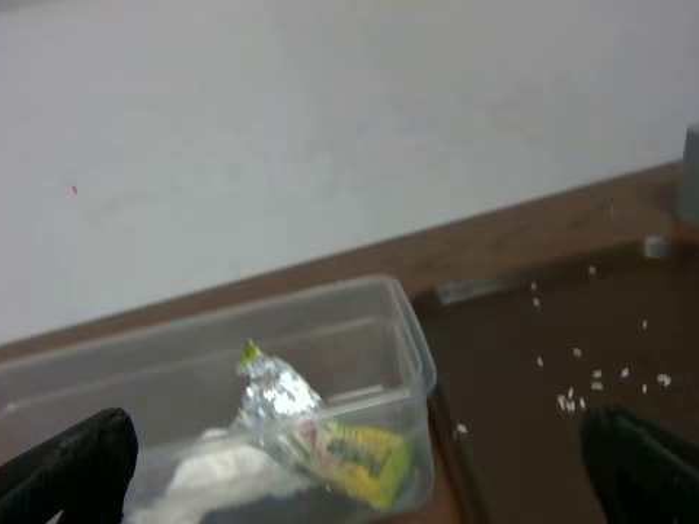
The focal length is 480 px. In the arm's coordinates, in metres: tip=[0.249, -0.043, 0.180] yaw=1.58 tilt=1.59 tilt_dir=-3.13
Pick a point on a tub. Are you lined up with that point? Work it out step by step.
Tub: at (80, 393)
Where the gripper would land if lowered vertically: below the image
Error right in the image ≈ -0.244 m
Error up in the image ≈ 0.211 m
Image right, in the arm's axes = (cos(yaw), sin(yaw)) = (cos(1.58), sin(1.58)) = (-0.009, 1.000)
Image up, in the arm's axes = (-sin(yaw), cos(yaw)) = (-1.000, -0.009)
Move = error right × image right + error up × image up = -0.244 × (-0.009, 1.000) + 0.211 × (-1.000, -0.009) = (-0.209, -0.246) m
Target = tip + move = (0.249, -0.043) + (-0.209, -0.246) = (0.040, -0.289) m
Length of the move = √((-0.209)² + (-0.246)²) = 0.323 m
Lined up (within 0.02 m)? 0.323 ≥ 0.02, so no
